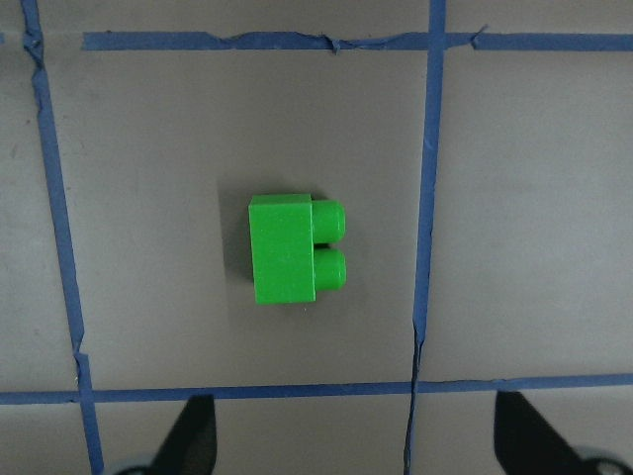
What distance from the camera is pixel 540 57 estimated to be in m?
0.28

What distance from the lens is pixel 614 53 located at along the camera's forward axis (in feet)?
0.93

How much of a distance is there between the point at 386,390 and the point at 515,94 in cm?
22.4

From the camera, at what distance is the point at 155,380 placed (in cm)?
33.1

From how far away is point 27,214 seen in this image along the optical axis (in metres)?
0.29

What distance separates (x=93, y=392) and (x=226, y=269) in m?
0.14

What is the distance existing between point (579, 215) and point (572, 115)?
0.07 meters

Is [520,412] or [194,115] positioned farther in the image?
[194,115]

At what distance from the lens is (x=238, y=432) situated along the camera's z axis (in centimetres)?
34.7

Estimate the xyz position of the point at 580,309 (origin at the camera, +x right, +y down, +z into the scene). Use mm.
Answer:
(189, 52, 332)

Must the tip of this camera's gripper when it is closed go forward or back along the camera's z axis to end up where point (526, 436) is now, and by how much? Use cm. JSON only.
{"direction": "back", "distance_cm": 3.7}

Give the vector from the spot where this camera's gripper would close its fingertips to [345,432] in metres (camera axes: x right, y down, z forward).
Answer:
(0.009, 0.091, 0.191)

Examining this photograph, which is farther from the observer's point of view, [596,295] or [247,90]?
[596,295]

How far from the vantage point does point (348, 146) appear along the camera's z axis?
29.3cm

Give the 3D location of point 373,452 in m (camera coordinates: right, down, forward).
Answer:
(0.042, 0.167, 0.357)

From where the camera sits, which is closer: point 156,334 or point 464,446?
point 156,334

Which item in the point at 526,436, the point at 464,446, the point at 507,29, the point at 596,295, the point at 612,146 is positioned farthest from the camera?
the point at 464,446

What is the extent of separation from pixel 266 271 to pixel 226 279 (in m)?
0.05

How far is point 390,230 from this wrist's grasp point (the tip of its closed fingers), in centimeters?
16.5

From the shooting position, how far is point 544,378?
0.35m

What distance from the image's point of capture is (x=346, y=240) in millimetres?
309

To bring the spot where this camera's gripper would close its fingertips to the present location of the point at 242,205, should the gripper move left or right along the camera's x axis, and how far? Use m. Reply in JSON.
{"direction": "left", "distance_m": 0.061}

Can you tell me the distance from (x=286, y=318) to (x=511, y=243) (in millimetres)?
164

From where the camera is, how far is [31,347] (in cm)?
32.1

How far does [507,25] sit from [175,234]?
245 mm

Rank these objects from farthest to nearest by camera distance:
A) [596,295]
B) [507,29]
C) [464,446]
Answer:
[464,446] > [596,295] > [507,29]

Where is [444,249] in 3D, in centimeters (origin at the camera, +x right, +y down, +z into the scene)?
(8.6, 0.8, 31.4)
